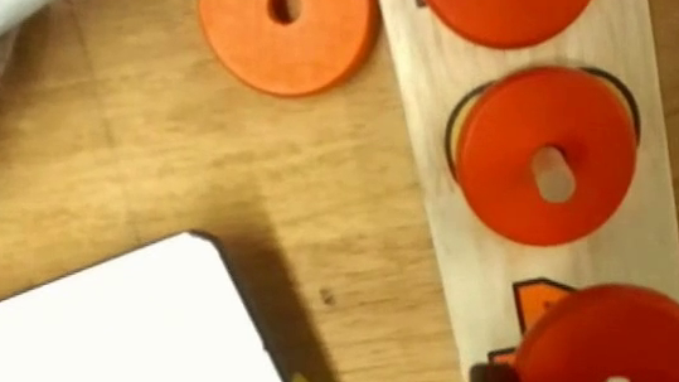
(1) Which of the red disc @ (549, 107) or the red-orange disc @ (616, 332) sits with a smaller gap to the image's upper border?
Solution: the red disc
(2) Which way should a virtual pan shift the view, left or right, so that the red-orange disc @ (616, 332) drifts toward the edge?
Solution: left
